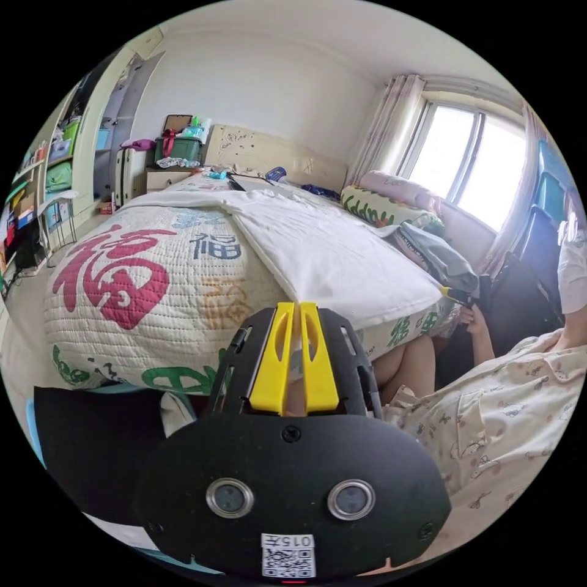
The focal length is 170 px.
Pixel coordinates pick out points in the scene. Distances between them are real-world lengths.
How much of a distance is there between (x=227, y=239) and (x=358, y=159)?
3.471 m

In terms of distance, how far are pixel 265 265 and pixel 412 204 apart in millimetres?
1851

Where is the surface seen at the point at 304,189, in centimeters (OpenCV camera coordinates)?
(13.0, -190.8, 263.5)

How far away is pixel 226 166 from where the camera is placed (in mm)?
1969

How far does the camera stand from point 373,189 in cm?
176.7

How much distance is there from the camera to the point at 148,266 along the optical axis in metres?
0.238

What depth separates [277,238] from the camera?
1.359 feet

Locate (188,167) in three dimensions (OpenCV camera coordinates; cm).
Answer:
(-148.4, -178.5, 163.9)

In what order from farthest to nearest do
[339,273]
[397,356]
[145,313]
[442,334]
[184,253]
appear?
1. [442,334]
2. [397,356]
3. [339,273]
4. [184,253]
5. [145,313]

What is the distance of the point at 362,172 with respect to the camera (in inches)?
96.82

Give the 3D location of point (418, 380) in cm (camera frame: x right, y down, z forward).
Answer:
(52.6, 35.3, 57.9)

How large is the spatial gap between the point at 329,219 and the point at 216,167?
2184 millimetres

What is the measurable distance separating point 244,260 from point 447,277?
1.015 meters

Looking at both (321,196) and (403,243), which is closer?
(403,243)

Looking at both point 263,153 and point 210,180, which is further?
point 263,153

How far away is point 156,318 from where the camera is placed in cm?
21.3

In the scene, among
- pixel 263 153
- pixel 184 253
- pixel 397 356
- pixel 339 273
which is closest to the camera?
pixel 184 253

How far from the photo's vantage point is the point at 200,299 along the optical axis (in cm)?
25.9

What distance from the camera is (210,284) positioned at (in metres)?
0.277

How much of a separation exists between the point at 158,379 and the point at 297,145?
3.632 metres

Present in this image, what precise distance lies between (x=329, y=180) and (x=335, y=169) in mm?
270

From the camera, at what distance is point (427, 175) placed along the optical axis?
1.812 meters
